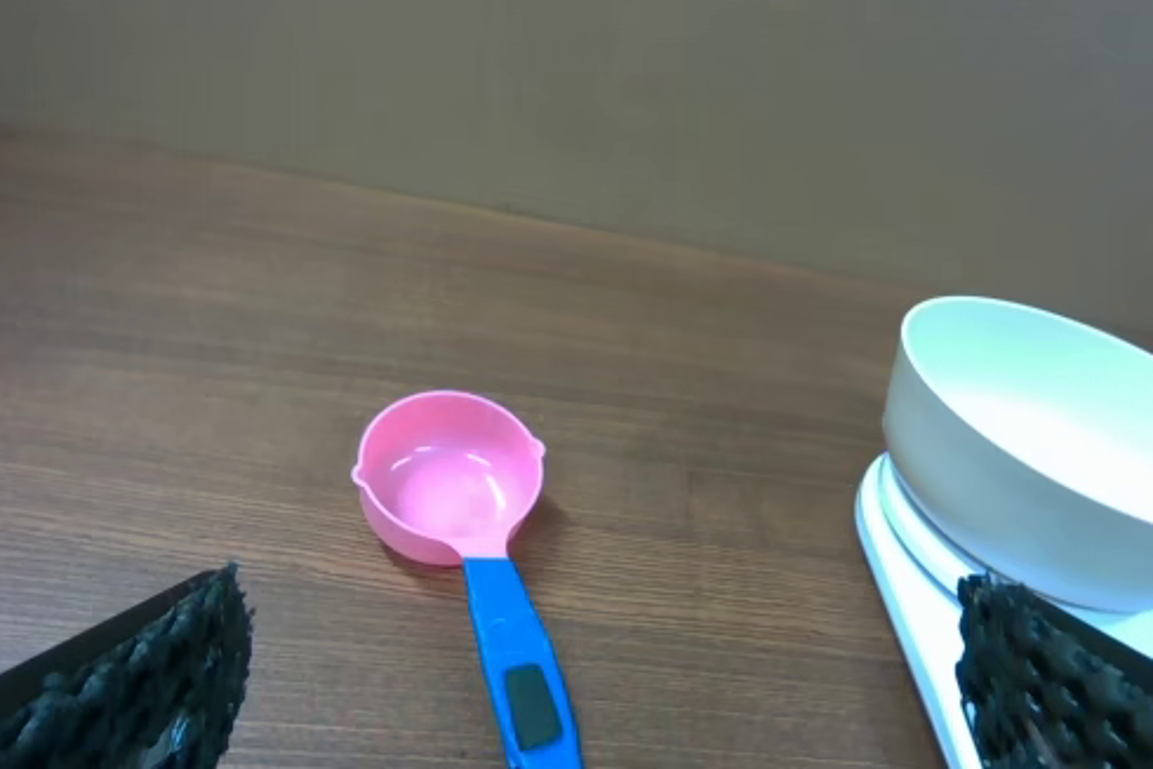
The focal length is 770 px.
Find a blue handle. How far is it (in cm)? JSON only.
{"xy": [528, 687], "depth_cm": 25.3}
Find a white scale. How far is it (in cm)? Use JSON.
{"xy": [918, 565], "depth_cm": 32.8}
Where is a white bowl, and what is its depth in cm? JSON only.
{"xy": [1123, 438], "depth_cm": 37.8}
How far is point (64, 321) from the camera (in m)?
0.387
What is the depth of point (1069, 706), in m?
0.077
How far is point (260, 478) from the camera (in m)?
0.327
